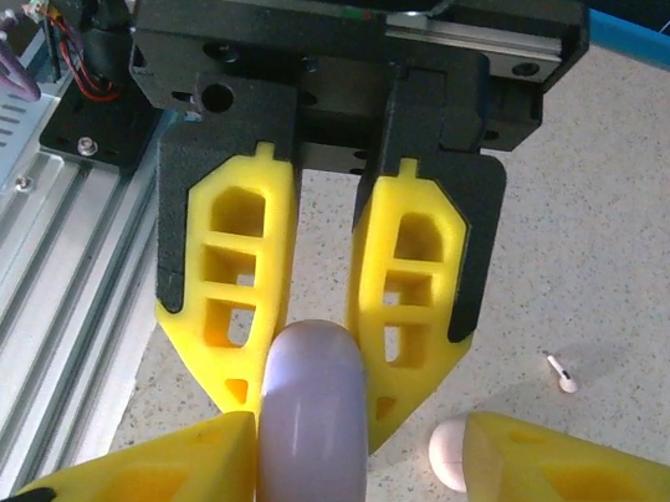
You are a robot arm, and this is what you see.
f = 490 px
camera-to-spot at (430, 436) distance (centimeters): 34.1
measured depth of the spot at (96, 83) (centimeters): 37.9
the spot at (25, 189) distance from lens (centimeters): 35.5
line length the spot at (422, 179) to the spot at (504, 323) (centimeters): 32.6
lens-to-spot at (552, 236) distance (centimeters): 43.7
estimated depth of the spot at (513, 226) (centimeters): 43.3
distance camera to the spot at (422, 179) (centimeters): 9.6
